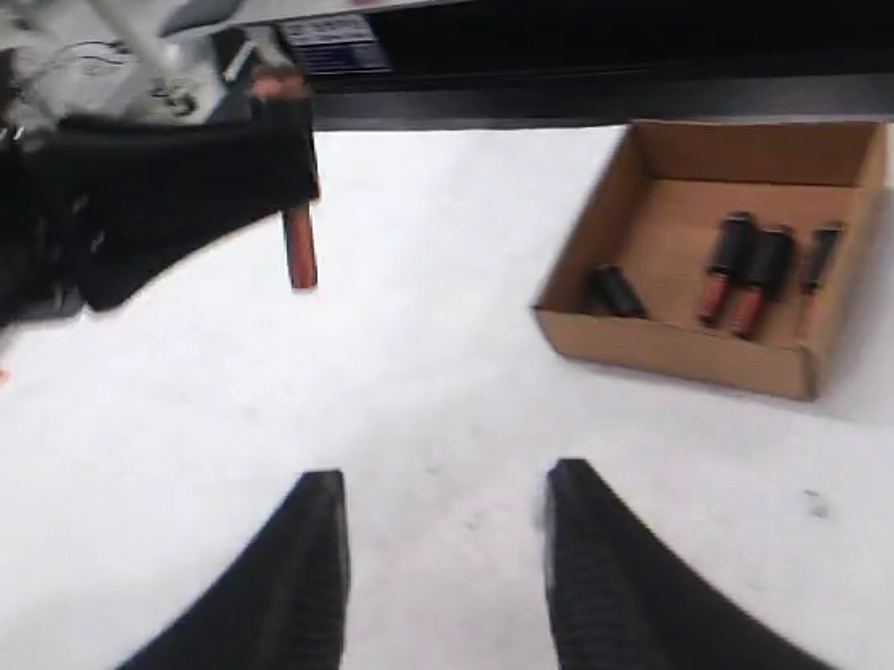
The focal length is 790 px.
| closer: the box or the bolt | bolt |
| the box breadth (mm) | 172 |
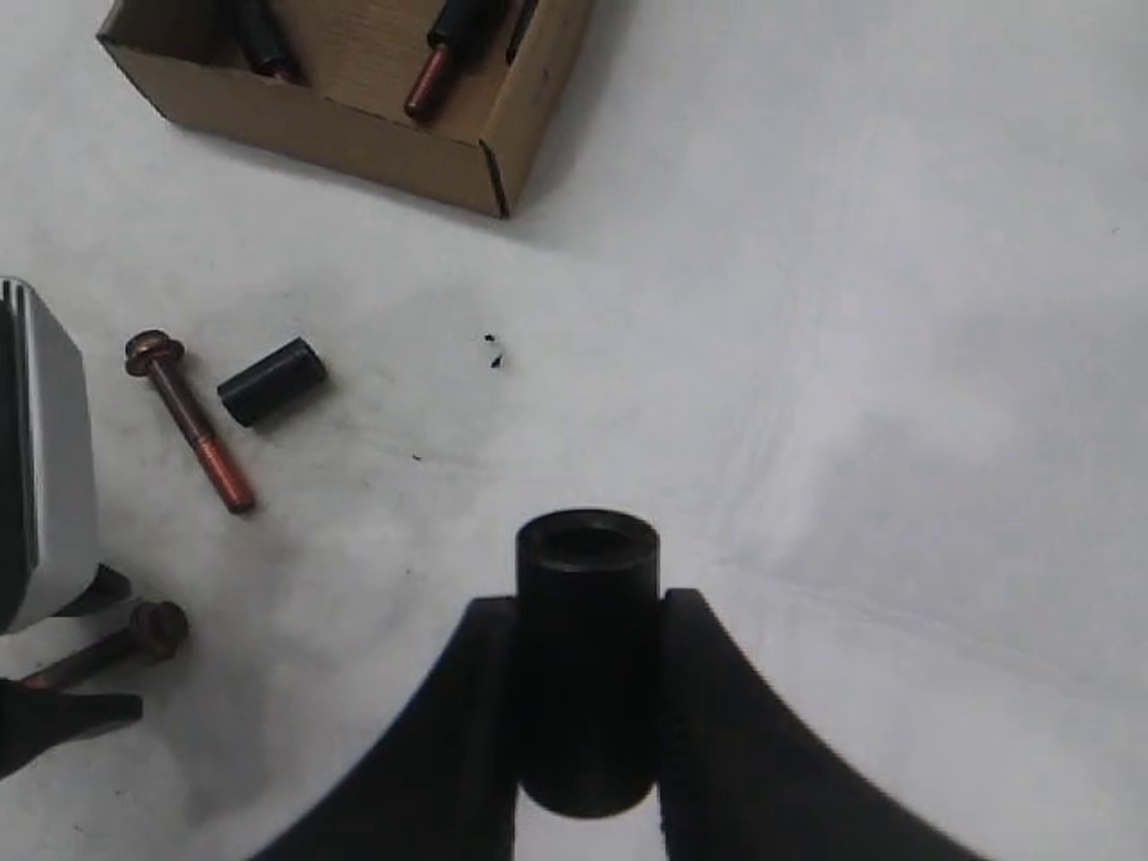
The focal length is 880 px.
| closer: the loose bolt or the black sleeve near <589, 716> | black sleeve |
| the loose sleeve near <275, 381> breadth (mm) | 19 |
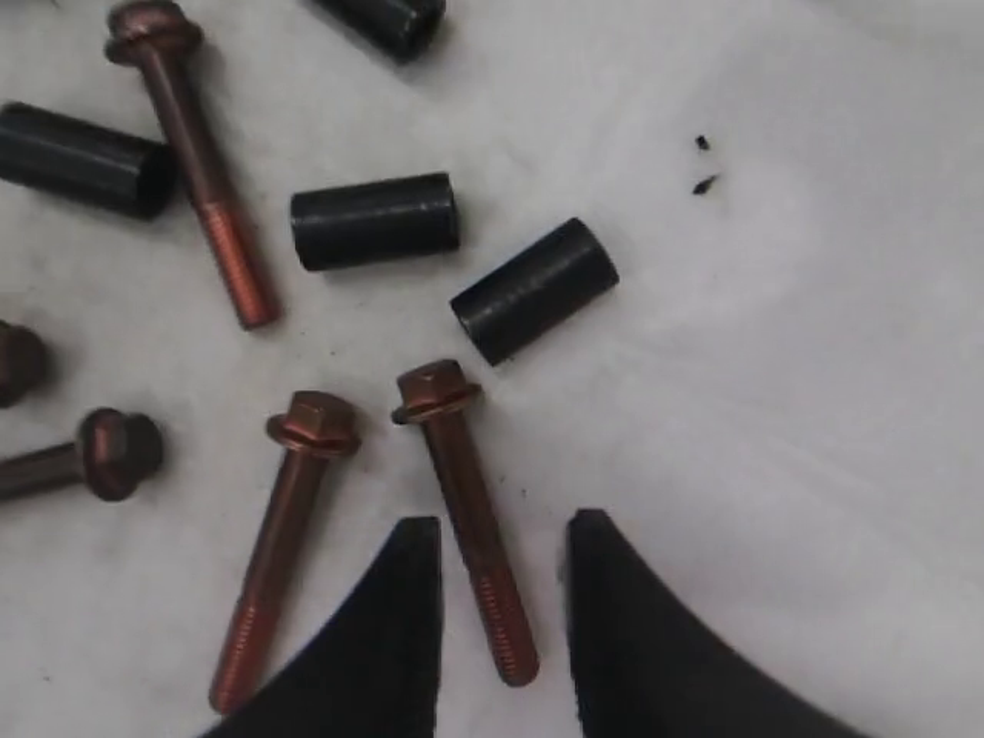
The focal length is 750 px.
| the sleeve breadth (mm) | 16 |
